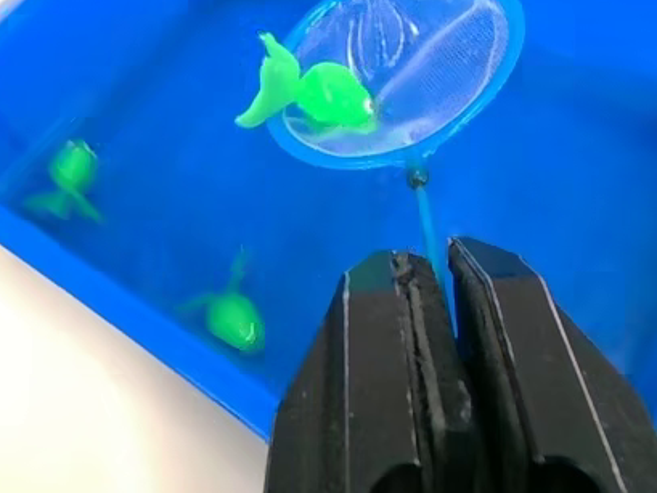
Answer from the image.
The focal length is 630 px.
lens-to-point (310, 95) distance - 7.7 in
line length point (394, 95) to point (310, 95) - 1.1 in
depth at point (474, 31) - 7.1 in
point (344, 34) z-depth - 7.9 in
